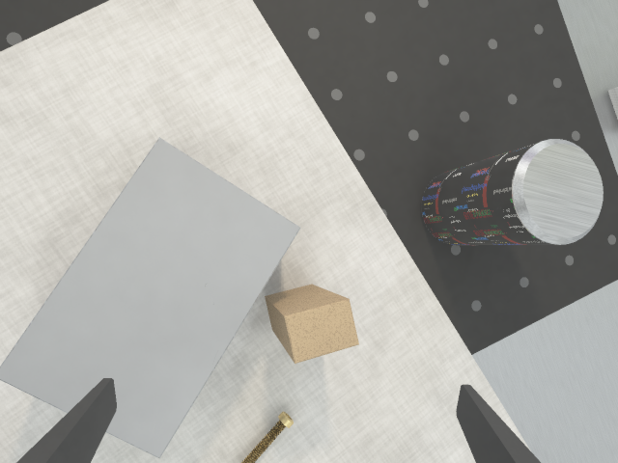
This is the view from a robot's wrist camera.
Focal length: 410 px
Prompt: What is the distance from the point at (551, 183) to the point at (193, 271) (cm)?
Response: 22.0 cm.

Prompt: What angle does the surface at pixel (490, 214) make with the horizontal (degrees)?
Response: 90°.

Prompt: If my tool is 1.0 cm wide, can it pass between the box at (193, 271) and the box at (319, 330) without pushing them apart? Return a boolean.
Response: True

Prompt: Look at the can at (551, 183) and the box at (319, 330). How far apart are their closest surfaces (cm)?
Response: 11.2 cm.

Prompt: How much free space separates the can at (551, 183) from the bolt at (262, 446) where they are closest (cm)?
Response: 19.2 cm.

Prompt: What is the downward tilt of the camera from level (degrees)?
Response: 77°.

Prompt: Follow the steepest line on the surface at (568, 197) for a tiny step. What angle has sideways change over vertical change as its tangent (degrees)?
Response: 90°.

